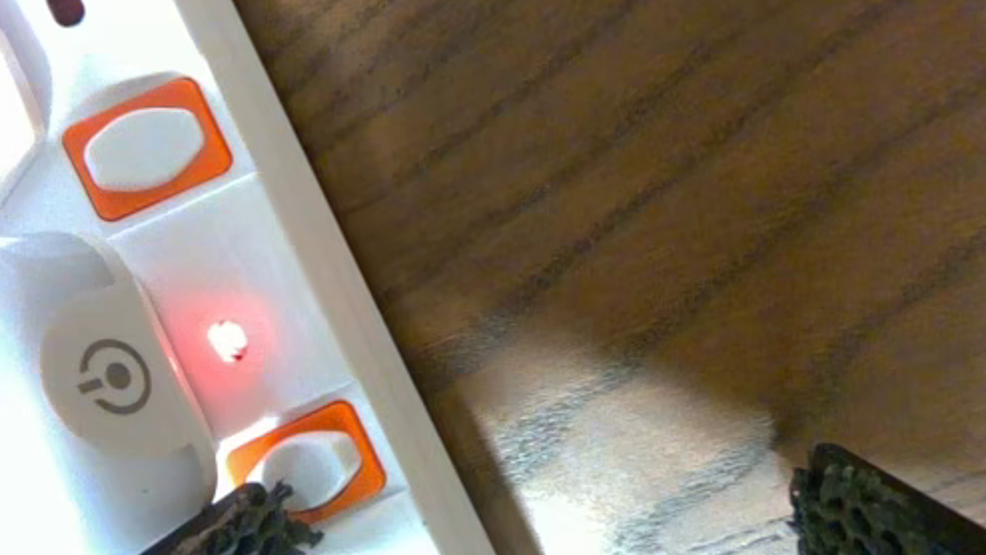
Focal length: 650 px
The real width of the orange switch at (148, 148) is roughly 1.5 cm.
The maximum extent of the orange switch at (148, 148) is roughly 2.2 cm.
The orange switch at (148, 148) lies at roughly 9.7 cm from the camera.
